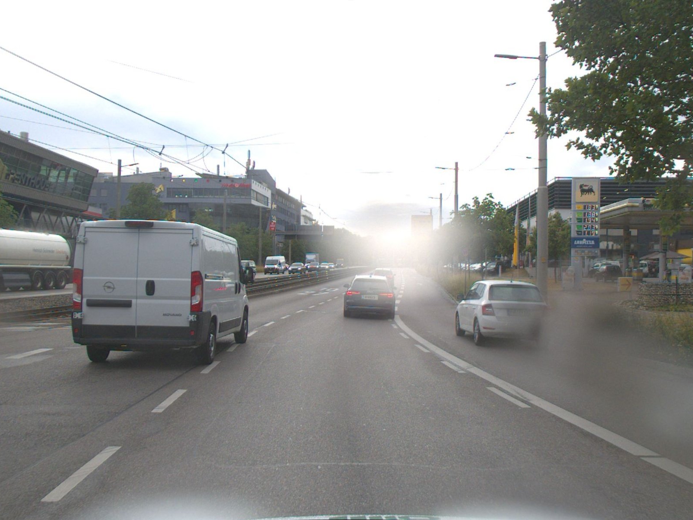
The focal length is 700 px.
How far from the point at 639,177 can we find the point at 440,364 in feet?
18.9

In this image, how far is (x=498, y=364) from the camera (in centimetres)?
1288

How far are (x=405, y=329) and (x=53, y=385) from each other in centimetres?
1265

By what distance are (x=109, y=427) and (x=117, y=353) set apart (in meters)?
3.16

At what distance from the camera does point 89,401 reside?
835cm

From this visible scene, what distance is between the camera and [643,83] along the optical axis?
12250mm

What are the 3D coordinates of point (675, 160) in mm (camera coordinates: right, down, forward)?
(6282, -1799, 13321)

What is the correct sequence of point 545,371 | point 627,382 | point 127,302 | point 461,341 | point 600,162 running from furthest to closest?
point 461,341 → point 600,162 → point 545,371 → point 627,382 → point 127,302

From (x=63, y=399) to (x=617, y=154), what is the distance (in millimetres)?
11214

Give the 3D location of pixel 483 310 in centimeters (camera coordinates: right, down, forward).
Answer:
(303, 105, 1546)

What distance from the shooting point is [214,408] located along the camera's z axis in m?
8.08

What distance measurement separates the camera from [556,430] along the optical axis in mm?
7216

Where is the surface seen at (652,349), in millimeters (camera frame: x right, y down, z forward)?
(6034, 1683, 13810)

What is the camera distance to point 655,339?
1415 cm

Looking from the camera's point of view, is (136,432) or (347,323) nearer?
(136,432)

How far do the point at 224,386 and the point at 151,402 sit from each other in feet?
5.10

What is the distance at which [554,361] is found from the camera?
45.2 feet

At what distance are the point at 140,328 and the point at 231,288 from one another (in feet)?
9.21

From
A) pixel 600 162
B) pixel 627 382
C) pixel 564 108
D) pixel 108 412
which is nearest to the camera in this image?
pixel 108 412

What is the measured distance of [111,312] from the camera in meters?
10.2

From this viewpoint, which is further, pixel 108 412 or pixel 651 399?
pixel 651 399

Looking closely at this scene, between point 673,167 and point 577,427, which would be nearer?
point 577,427

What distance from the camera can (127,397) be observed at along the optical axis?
28.9ft
